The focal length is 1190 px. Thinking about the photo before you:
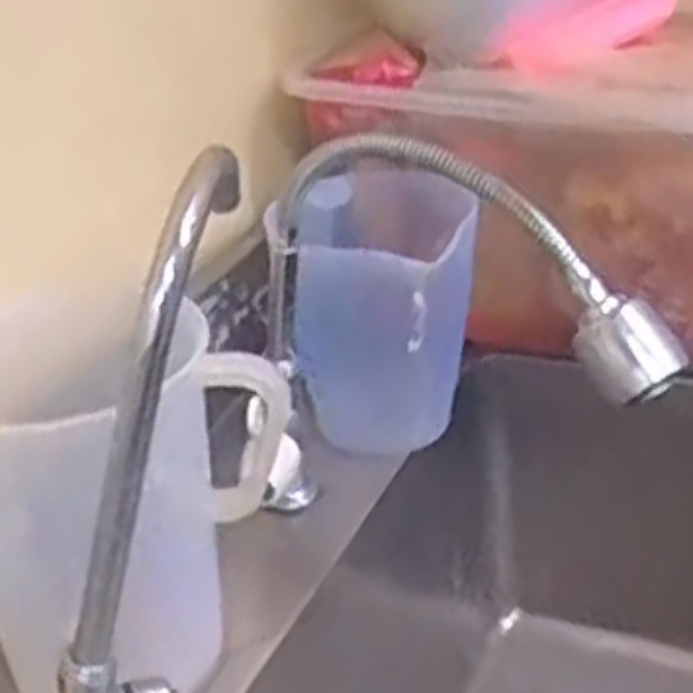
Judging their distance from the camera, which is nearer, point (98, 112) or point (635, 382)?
point (635, 382)

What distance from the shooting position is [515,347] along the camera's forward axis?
0.97 metres

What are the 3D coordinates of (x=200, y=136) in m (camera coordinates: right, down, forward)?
(-0.116, -0.168, 0.958)

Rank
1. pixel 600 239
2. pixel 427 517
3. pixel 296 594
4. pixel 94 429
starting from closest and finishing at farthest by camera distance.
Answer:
1. pixel 94 429
2. pixel 296 594
3. pixel 600 239
4. pixel 427 517

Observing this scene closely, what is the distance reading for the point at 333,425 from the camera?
876 mm

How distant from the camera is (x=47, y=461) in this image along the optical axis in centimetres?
58.1

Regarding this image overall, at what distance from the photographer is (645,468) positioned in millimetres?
1118

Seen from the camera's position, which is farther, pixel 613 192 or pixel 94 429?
pixel 613 192

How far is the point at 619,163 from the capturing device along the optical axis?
79.0 cm

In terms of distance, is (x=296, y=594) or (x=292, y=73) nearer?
(x=296, y=594)

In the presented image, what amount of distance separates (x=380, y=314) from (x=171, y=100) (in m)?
0.28

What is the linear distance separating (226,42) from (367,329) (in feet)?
0.92

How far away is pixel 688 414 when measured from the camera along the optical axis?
3.369ft

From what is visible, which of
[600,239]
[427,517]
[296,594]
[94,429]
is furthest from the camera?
[427,517]

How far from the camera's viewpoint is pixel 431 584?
1087 millimetres

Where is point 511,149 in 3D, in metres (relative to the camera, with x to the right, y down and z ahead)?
(0.117, -0.140, 0.833)

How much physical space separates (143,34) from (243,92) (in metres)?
0.09

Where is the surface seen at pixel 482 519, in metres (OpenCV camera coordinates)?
(0.121, 0.154, 1.060)

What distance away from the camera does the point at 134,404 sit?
0.56m

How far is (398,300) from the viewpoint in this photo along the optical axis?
2.626 feet

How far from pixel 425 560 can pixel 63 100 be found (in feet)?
1.65

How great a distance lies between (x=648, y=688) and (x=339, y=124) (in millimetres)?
537

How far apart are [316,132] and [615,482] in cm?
46.5
